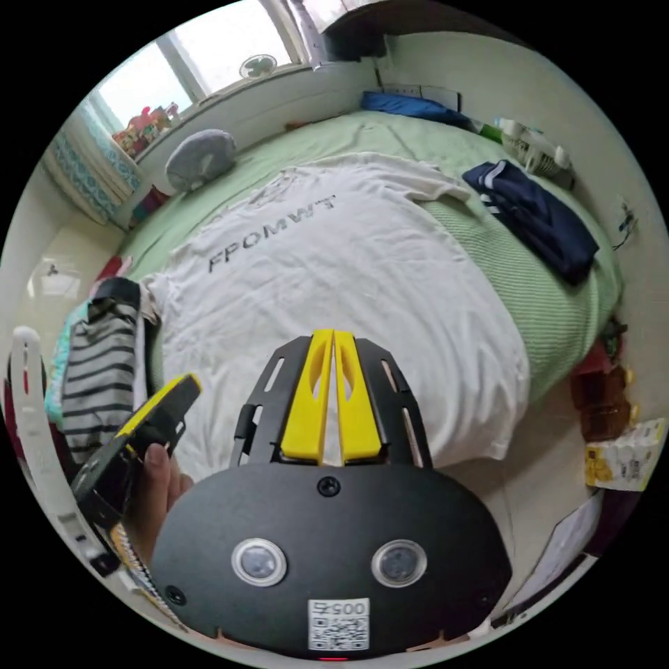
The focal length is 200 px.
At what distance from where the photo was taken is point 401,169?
30.2 centimetres

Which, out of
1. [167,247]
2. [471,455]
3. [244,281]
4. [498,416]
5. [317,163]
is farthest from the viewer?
[167,247]

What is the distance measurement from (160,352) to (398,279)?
1.567 ft

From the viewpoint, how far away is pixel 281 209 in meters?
0.362

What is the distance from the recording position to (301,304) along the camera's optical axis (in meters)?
0.267

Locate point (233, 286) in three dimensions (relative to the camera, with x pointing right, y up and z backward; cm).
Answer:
(-18.0, 9.7, -32.0)

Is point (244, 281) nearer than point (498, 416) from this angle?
No

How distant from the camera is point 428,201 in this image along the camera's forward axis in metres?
0.269

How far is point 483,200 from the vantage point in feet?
0.809

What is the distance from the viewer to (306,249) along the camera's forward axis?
11.59 inches

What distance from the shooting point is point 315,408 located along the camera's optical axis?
7.4 centimetres

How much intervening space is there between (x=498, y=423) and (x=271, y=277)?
390 millimetres

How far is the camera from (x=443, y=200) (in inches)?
10.40

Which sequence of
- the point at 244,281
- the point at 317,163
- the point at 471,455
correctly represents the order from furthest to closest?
the point at 317,163
the point at 244,281
the point at 471,455

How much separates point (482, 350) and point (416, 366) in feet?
0.272

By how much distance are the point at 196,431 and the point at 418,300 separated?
0.382 m

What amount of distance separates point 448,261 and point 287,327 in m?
0.239

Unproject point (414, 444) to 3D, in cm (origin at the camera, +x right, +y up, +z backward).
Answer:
(2.9, -3.7, -6.1)

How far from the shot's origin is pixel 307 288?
271mm

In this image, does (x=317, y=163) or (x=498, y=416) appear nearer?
(x=498, y=416)

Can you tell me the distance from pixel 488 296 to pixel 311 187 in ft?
1.371

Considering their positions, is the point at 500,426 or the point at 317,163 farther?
the point at 317,163

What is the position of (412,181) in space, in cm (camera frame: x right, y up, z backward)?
(14.3, 28.6, -26.9)
